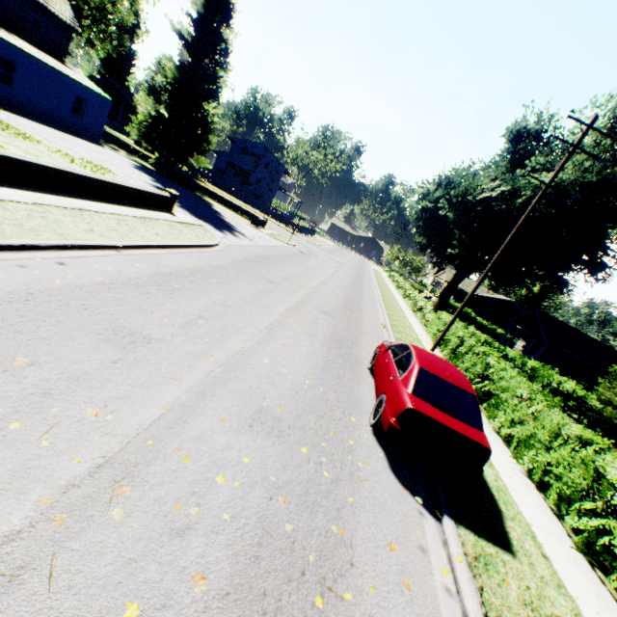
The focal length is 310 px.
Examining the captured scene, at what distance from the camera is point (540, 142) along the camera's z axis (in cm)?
3206

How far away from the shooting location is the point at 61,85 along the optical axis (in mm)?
21734

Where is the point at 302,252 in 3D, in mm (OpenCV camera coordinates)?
(-552, -4970, 27188)

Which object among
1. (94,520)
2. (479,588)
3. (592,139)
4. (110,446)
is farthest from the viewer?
(592,139)

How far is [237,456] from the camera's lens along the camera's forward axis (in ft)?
13.1

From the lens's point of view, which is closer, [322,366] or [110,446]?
[110,446]

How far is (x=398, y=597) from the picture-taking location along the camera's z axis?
3400 mm

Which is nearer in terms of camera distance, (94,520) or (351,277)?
(94,520)

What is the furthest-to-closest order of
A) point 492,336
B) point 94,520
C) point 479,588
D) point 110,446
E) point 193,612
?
point 492,336
point 479,588
point 110,446
point 94,520
point 193,612

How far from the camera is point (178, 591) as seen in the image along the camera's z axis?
2.51m

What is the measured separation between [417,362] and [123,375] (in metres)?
5.32

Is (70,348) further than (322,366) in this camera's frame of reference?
No

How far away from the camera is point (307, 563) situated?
3229mm

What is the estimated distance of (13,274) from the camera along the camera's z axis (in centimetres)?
509

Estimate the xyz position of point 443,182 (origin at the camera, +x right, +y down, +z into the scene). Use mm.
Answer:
(12699, -11795, 28922)

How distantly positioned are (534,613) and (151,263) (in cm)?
983

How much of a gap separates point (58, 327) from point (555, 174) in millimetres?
17824

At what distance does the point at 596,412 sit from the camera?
19203mm

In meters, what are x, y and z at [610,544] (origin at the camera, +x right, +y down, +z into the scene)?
(6.04, 4.71, 6.16)

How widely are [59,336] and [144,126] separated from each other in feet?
94.4

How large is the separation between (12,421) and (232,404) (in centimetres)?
254

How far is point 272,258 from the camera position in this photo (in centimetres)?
1738

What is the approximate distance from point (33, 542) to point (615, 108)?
3697 centimetres
